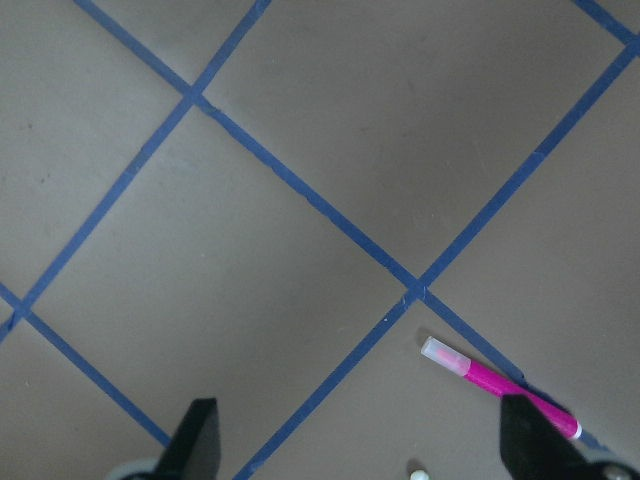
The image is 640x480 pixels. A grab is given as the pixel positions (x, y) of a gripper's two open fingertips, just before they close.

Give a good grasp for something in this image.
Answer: [[456, 387], [480, 347]]

